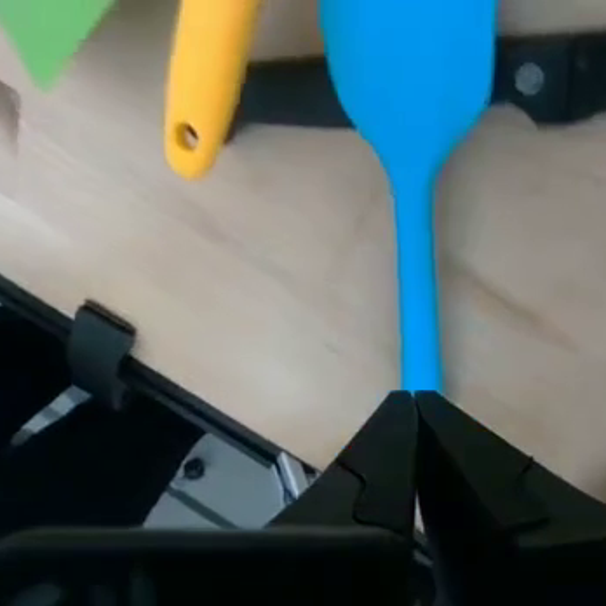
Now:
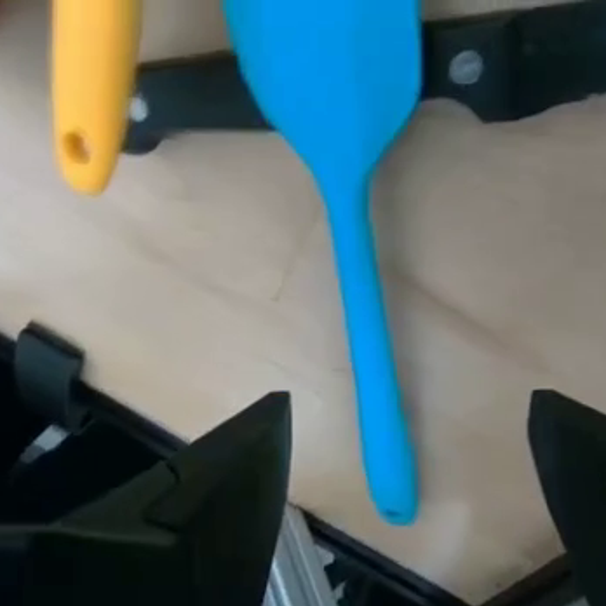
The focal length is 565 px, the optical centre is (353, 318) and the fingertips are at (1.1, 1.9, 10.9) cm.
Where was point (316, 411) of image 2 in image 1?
[356, 387]
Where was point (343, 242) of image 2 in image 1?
[409, 228]
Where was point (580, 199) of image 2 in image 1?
out of view
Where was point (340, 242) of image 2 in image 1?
[402, 228]
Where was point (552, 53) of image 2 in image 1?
out of view
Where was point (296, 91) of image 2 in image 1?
[378, 89]
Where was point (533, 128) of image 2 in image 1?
[580, 136]
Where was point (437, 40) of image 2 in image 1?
[507, 55]
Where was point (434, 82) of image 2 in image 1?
[501, 89]
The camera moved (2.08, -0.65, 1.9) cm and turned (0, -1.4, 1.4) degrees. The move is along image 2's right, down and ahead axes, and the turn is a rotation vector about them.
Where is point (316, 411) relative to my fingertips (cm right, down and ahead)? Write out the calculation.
Match in image 1: (356, 387)
Lens distortion: small
With the camera's turn undone = (356, 387) rotated by (0, 1.4, -1.4) degrees = (371, 387)
Parallax in x = 371 − 316 = 55 px
Pixels from centre = 371 − 353 = 18 px
Depth = (focal length × move right − pixels from centre × move ahead) ÷ parallax = (565 × 2.08 − 18 × 1.9) ÷ 55 = (1175.2 − 34.2) ÷ 55 = 1141 ÷ 55 = 20.7 cm
Right of the camera = (x − centre x) × depth ÷ focal length = (316 − 353) × 20.7 ÷ 565 = -1.4 cm
Down from the camera = (y − centre y) × depth ÷ focal length = (411 − 318) × 20.7 ÷ 565 = 3.4 cm
Offset = (right, down, depth) − fingertips = (-1.4, 3.4, 20.7) − (1.1, 1.9, 10.9) = (-2.5, 1.5, 9.8) cm
Between the fingers? no
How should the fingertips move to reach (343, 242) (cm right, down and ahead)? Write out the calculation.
Match in image 1: (409, 228)
Lens distortion: small
With the camera's turn undone = (409, 228) rotated by (0, 1.4, -1.4) degrees = (421, 226)
Parallax in x = 421 − 343 = 78 px
Pixels from centre = 421 − 353 = 68 px
Depth = (focal length × move right − pixels from centre × move ahead) ÷ parallax = (565 × 2.08 − 68 × 1.9) ÷ 78 = (1175.2 − 129.2) ÷ 78 = 1046 ÷ 78 = 13.4 cm
Right of the camera = (x − centre x) × depth ÷ focal length = (343 − 353) × 13.4 ÷ 565 = -0.2 cm
Down from the camera = (y − centre y) × depth ÷ focal length = (242 − 318) × 13.4 ÷ 565 = -1.8 cm
Offset = (right, down, depth) − fingertips = (-0.2, -1.8, 13.4) − (1.1, 1.9, 10.9) = (-1.3, -3.7, 2.5) cm
Between the fingers? no
